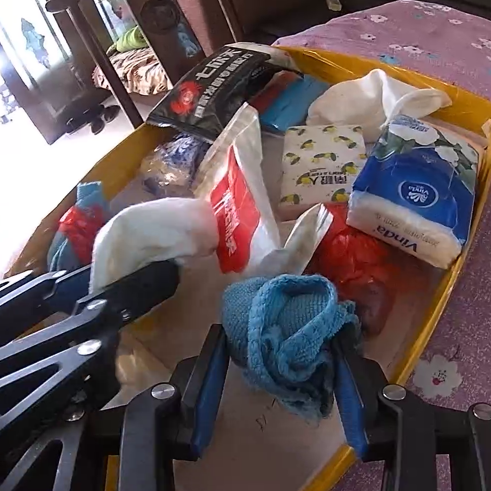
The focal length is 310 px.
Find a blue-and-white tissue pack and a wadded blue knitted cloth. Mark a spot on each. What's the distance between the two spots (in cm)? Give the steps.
Blue-and-white tissue pack: pixel (421, 197), depth ~ 12.0 cm
Wadded blue knitted cloth: pixel (285, 333), depth ~ 10.3 cm
Difference in the image plane ~ 7.8 cm
Depth difference = 12.0 - 10.3 = 1.7 cm
Distance = sqrt(difference in the image plane**2 + depth difference**2) = sqrt(7.8**2 + 1.7**2) = 8.0 cm
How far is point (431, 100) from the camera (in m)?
0.185
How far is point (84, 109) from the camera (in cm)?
224.7
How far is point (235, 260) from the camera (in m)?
0.139
